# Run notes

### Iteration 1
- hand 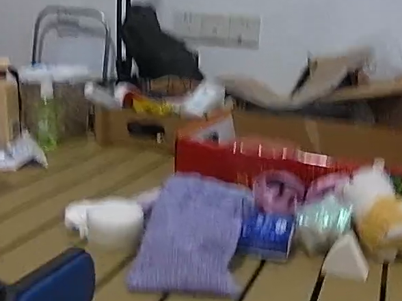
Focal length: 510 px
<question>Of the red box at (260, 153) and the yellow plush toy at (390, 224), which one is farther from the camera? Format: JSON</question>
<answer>{"result": "red box"}</answer>

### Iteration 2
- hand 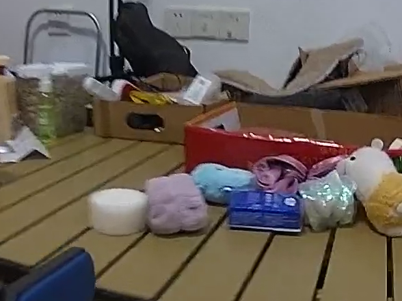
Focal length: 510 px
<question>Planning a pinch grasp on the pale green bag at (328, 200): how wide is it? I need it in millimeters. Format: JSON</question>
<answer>{"result_mm": 56}</answer>
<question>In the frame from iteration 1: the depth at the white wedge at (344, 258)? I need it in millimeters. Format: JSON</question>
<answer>{"result_mm": 459}</answer>
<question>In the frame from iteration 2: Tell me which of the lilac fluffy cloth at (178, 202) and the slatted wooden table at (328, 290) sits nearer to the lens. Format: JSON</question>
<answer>{"result": "slatted wooden table"}</answer>
